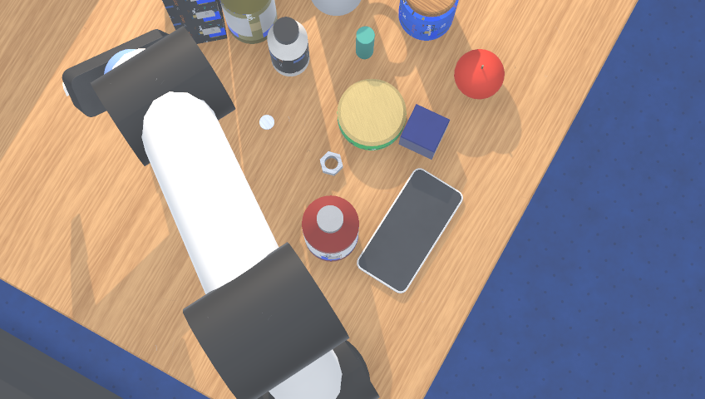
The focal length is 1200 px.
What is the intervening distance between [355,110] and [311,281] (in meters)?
0.489

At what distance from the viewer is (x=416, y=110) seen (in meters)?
1.455

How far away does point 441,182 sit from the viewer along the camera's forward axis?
1.479 meters

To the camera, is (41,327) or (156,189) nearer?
(156,189)

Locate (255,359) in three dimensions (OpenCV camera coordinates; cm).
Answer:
(-8.2, 13.5, 100.7)

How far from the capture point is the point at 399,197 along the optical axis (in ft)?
4.842

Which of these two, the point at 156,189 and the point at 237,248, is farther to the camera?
the point at 156,189

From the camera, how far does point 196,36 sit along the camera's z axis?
1.482 m

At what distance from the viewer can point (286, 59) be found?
1431 mm

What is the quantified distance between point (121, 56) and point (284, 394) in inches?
16.24

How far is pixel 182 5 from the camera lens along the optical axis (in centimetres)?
136.4

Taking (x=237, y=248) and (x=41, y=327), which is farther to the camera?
(x=41, y=327)

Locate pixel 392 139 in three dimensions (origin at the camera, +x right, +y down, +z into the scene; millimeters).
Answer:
(49, -74, 1465)

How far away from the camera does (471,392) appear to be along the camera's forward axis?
2.115 metres

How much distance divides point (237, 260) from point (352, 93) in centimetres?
46.8

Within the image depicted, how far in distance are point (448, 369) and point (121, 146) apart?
0.861 meters

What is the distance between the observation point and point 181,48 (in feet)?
3.881
